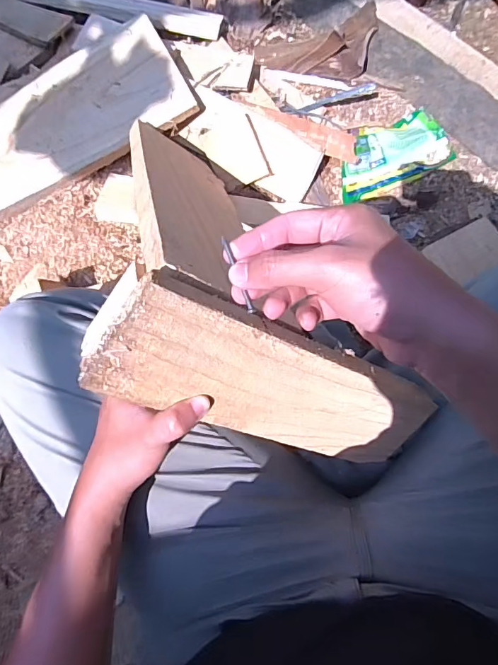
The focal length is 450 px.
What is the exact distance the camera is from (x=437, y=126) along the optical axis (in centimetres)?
63.8

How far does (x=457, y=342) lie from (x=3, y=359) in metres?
0.375

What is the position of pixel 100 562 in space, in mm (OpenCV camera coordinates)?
(-111, 172, 354)

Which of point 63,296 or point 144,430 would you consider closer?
point 144,430

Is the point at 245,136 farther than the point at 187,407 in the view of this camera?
Yes

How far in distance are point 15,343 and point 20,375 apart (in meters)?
0.029

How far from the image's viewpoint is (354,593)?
383 millimetres

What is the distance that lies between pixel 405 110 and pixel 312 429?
1.802 feet

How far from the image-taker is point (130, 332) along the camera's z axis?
287 millimetres

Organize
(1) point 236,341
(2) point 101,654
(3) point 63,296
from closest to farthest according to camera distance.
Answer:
(1) point 236,341 → (2) point 101,654 → (3) point 63,296

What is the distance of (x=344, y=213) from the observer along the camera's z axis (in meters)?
0.265

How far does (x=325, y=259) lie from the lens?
0.777ft

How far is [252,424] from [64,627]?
0.191m

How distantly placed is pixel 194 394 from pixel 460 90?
0.596m

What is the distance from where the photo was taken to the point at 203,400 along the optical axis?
13.23 inches

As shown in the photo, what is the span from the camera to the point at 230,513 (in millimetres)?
424

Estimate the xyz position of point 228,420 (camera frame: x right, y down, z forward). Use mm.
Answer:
(-16, 69, 362)

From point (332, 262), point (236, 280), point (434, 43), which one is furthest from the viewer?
point (434, 43)

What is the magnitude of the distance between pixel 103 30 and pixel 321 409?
0.666 metres

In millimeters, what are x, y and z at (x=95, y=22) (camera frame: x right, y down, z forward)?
(-240, -485, 676)

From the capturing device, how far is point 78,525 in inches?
13.68

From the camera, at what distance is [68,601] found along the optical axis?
13.28 inches

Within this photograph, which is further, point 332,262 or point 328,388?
point 328,388
